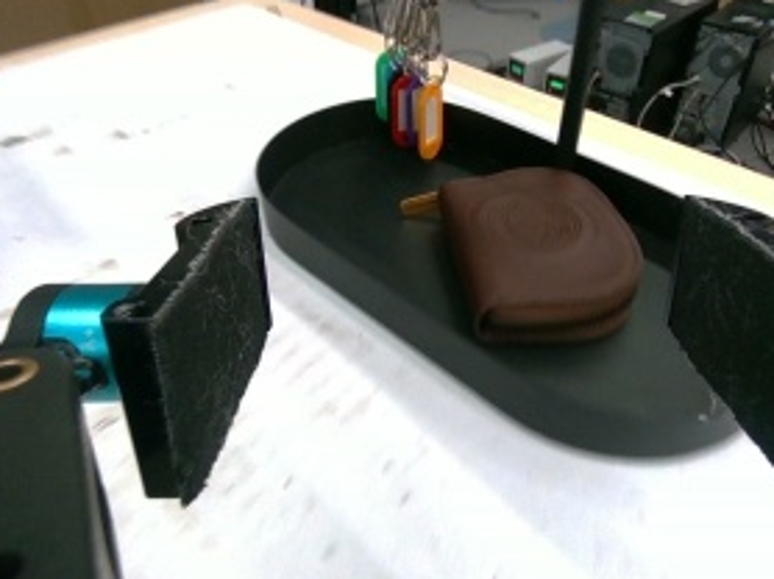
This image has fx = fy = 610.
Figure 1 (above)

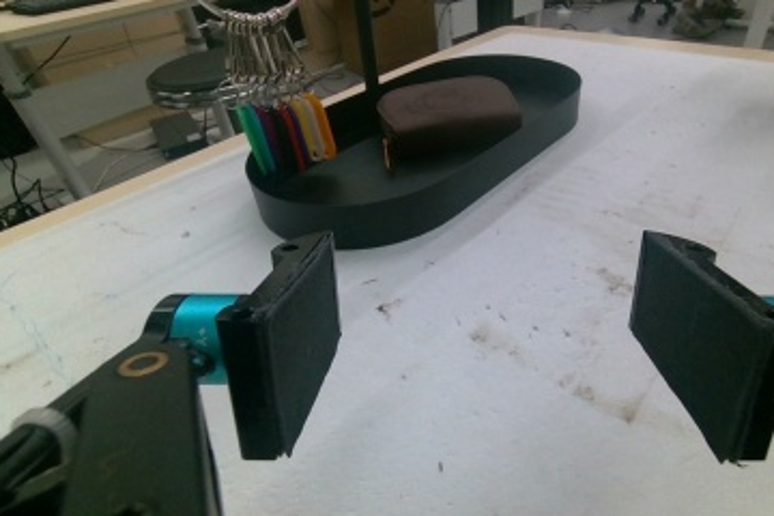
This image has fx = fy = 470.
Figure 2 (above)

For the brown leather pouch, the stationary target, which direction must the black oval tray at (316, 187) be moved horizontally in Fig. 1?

right

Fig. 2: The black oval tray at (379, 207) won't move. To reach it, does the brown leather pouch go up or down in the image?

down

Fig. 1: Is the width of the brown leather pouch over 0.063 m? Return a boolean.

true

